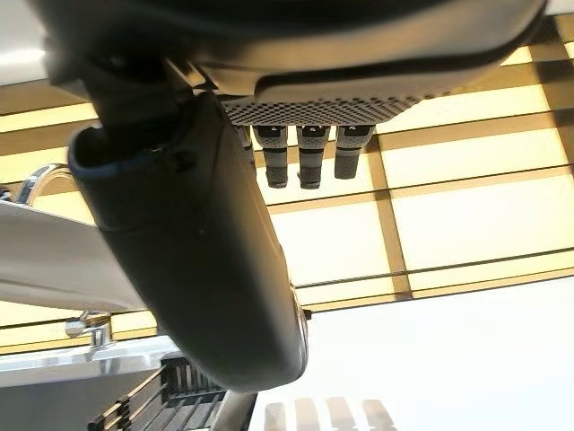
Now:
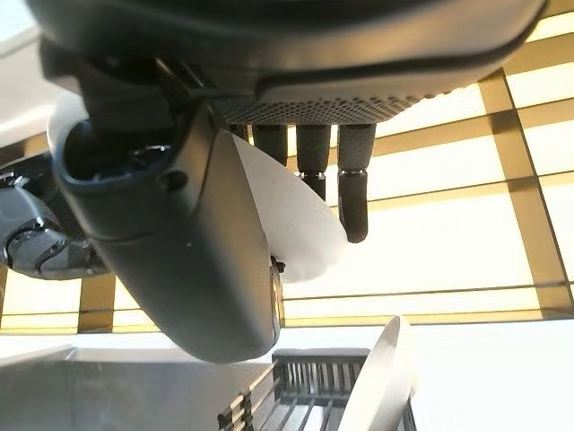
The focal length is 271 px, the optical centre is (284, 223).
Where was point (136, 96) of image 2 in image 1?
on the gripper
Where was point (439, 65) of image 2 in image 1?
on the gripper
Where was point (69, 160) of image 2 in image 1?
on the gripper
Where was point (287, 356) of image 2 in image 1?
[174, 358]
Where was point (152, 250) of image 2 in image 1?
on the gripper
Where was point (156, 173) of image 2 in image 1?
on the gripper
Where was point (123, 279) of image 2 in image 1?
on the gripper
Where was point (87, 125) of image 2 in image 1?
on the gripper
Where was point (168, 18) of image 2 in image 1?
on the gripper
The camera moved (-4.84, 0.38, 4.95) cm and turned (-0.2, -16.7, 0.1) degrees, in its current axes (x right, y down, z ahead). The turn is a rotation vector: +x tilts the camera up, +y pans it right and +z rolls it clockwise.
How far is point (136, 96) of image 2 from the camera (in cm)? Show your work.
Same point in image 1: it moves with the camera, so can't triangulate
Depth by eye: about 5.1 cm
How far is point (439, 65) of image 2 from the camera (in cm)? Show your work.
Same point in image 1: it moves with the camera, so can't triangulate
Depth by eye: about 5.4 cm
